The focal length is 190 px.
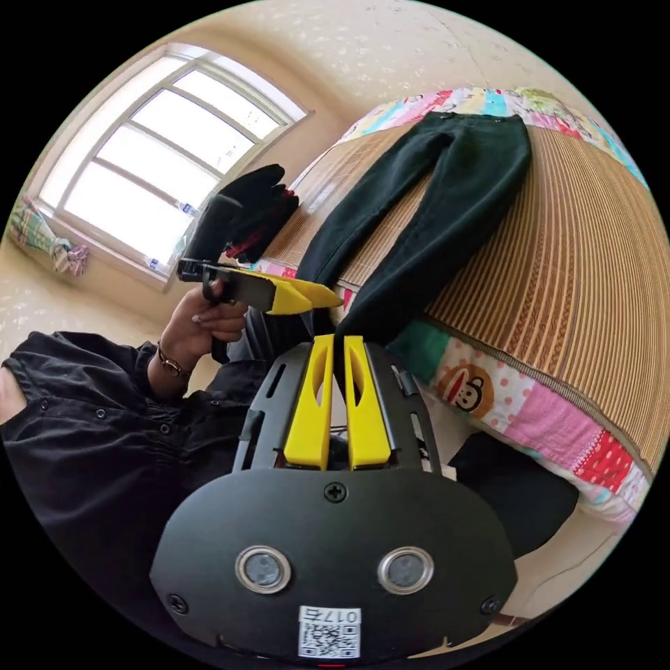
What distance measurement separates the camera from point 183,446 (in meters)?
0.198

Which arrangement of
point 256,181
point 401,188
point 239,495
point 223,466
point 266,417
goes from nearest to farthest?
point 239,495 → point 266,417 → point 223,466 → point 401,188 → point 256,181

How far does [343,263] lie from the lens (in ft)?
1.143

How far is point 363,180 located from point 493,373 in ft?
1.787

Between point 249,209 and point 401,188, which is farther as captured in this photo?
point 249,209

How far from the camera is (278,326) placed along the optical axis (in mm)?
509

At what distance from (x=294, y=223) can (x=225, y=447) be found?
715 mm

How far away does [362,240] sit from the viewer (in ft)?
1.129

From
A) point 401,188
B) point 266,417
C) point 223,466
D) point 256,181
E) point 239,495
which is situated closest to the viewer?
point 239,495

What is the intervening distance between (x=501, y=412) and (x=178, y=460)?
0.406 metres

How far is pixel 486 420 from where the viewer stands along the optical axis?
17.9 centimetres

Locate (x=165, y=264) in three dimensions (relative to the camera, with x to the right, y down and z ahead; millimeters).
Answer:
(-1338, -610, 1127)

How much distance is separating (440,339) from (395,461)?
20.6 centimetres

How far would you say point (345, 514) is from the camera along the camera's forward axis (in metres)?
0.039

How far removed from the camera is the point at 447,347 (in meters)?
0.218

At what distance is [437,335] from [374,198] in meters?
0.342

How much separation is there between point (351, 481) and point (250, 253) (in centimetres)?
82.7

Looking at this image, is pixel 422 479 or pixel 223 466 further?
pixel 223 466

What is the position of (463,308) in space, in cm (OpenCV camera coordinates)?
(16.4, -4.3, 21.4)

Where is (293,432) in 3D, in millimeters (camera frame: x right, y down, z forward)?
(-15, 33, 66)

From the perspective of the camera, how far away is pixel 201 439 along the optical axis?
21.6 centimetres

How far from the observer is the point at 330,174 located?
0.648 m

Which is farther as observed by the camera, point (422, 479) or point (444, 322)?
point (444, 322)
